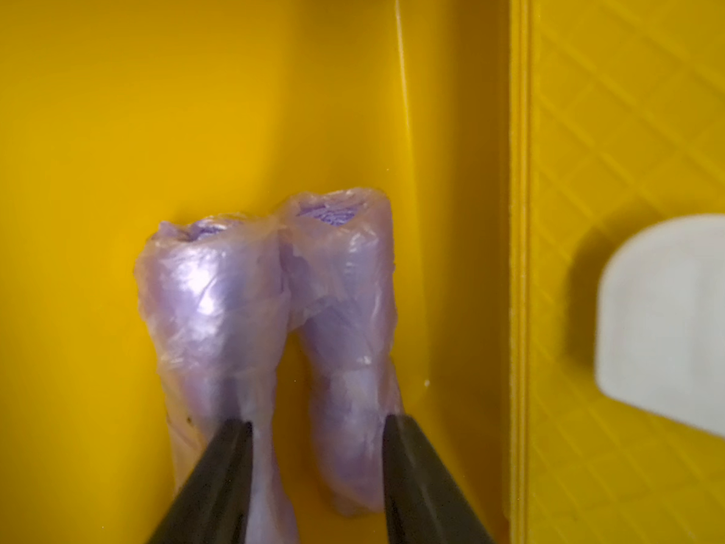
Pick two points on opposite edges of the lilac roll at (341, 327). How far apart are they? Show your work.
Physical size ≈ 10.2 cm
Edge pixels: (334, 192), (351, 514)
Apparent size = √((351 − 334)² + (514 − 192)²) = 322 px
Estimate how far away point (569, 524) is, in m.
0.10
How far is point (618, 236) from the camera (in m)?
0.08
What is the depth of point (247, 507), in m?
0.09
